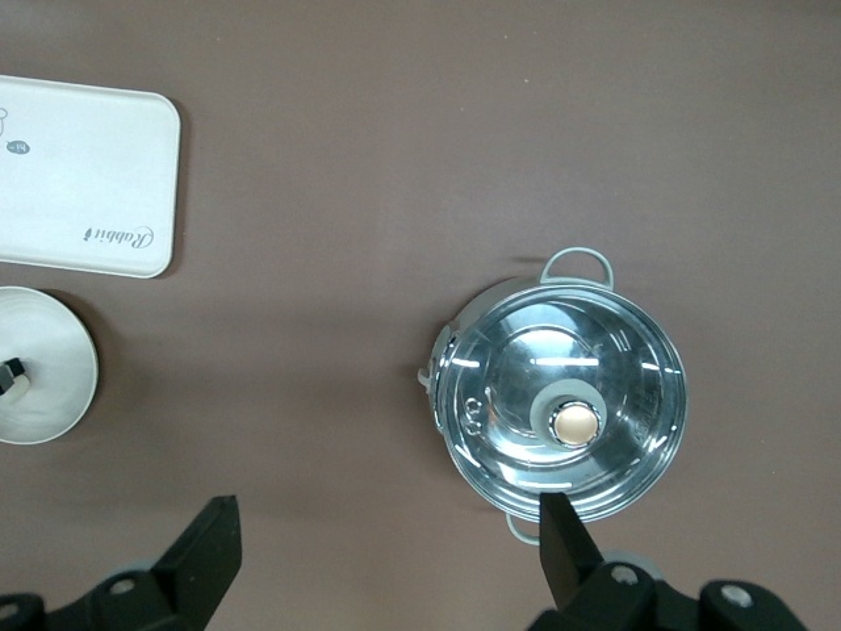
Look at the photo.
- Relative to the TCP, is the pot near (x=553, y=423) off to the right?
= yes
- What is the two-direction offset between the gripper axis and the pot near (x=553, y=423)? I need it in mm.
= right by 126 / down by 64
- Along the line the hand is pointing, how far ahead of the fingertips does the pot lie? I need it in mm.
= 269
